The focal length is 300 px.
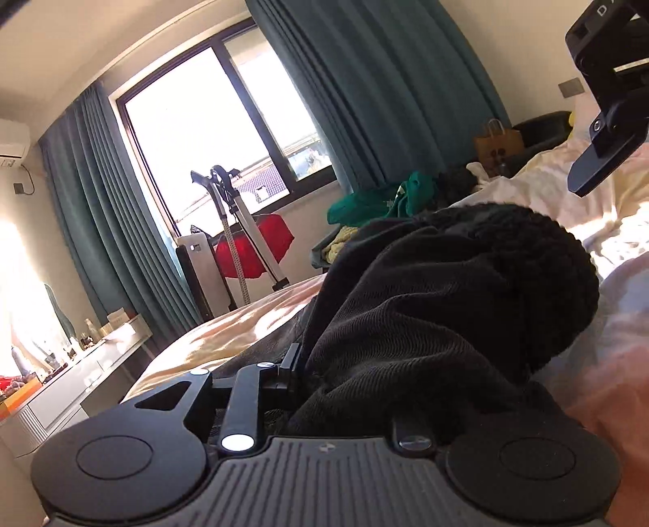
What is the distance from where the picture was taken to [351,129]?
1.552 meters

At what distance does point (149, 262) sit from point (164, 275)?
0.459 ft

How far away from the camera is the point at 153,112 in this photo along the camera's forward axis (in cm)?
170.6

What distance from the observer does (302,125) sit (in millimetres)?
1722

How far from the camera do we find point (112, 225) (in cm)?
159.9

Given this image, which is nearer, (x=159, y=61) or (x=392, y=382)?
(x=392, y=382)

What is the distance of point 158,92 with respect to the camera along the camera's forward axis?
1667 millimetres

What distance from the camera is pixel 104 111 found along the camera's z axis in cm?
144.6

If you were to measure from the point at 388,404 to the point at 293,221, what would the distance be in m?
1.769

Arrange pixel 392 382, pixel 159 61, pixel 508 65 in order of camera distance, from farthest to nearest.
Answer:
1. pixel 159 61
2. pixel 508 65
3. pixel 392 382

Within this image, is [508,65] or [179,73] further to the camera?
[179,73]

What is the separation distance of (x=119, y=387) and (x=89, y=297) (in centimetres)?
68.9

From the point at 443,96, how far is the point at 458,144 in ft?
1.062

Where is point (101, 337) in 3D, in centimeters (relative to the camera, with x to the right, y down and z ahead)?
(-149.0, 36.4, 154.5)

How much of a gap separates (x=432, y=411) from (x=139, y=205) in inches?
79.89

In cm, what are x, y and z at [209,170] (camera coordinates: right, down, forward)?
(-81.2, -75.8, 183.3)

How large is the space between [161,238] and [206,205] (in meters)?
0.392

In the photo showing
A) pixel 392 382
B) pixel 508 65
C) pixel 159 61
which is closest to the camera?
pixel 392 382

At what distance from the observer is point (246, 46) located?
1.590 m

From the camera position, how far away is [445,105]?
1.534 metres

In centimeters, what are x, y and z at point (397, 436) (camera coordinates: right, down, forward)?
(1.5, 3.5, 6.2)

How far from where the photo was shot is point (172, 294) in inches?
67.66

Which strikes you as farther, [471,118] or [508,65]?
[471,118]
